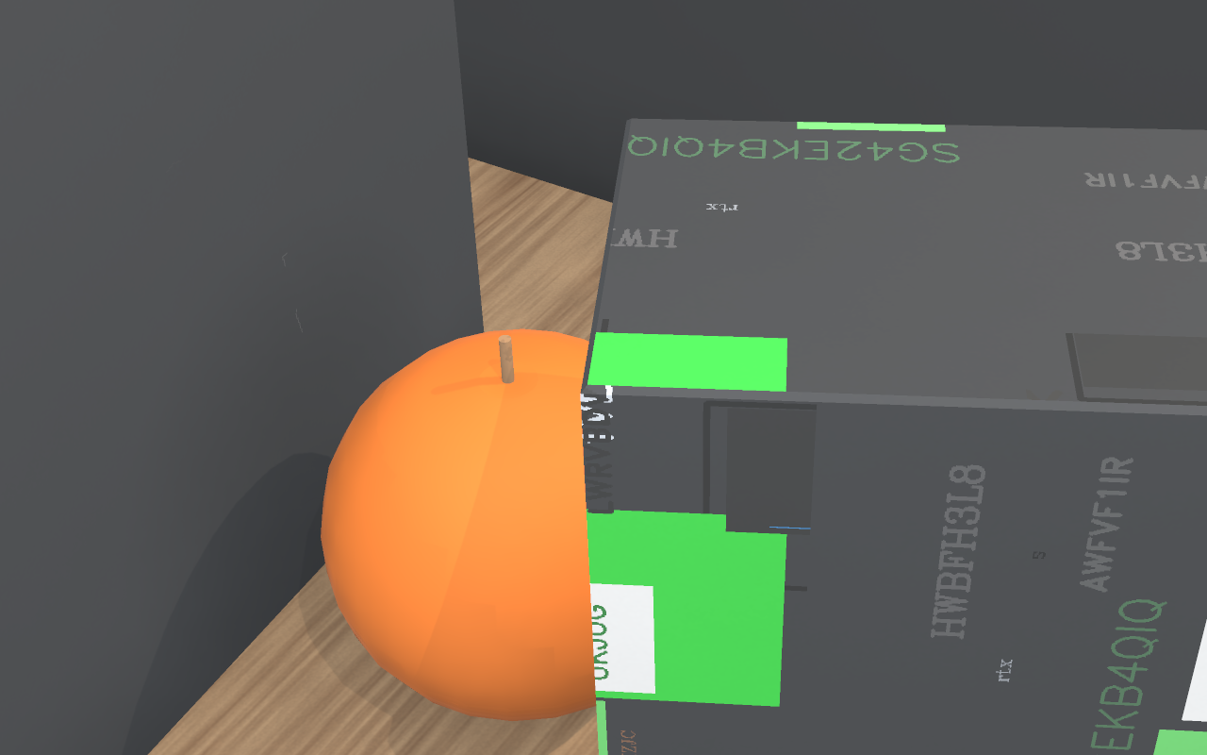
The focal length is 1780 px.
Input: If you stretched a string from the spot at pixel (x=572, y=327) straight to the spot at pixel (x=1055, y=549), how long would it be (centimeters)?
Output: 28.5 centimetres
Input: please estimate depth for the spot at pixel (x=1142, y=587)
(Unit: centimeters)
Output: 22.3 centimetres
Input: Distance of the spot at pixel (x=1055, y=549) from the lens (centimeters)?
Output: 22.1 centimetres
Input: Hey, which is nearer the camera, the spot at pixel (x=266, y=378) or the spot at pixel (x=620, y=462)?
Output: The spot at pixel (x=620, y=462)
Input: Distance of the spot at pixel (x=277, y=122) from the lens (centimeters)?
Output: 36.0 centimetres
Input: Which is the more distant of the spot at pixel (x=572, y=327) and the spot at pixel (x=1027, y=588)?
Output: The spot at pixel (x=572, y=327)
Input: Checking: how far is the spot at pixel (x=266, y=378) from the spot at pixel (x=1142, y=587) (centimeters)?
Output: 21.3 centimetres
